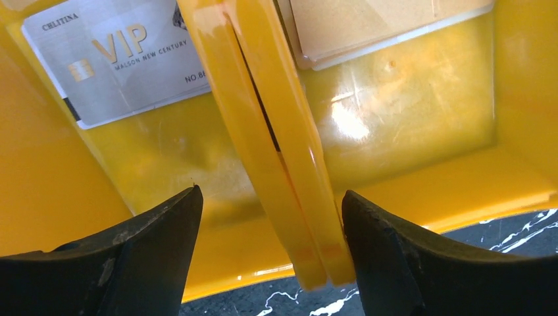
If the silver-grey VIP credit card at (125, 59) started tipping sideways toward the pale tan flat card at (387, 29), which side of the silver-grey VIP credit card at (125, 59), left or right as the camera sees it, would need a brace?
=> Right
To slide the pale tan flat card at (387, 29) toward the centre of the photo, which side of it should I push, right or left?
=> Right
Tapping the silver-grey VIP credit card at (125, 59) on its left edge sends it which way, away from the centre or toward the centre of the image?
=> Toward the centre
